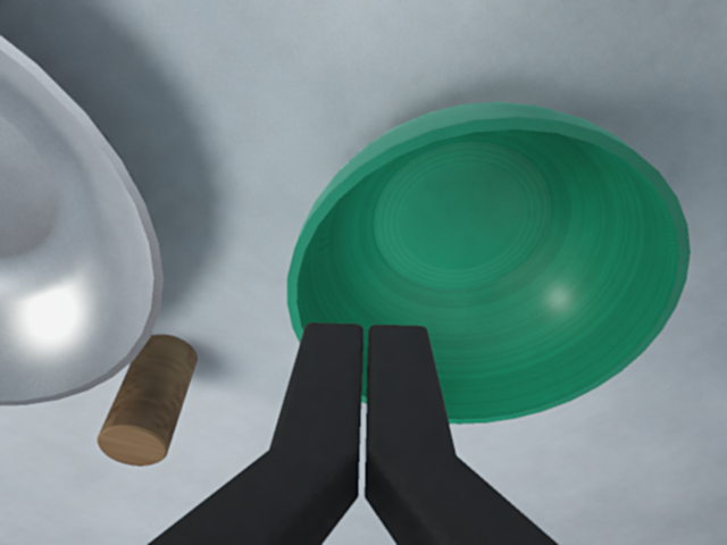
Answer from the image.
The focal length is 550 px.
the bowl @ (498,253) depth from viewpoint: 21 cm
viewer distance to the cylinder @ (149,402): 21 cm
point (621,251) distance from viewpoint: 18 cm
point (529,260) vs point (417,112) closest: point (417,112)
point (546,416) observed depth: 28 cm
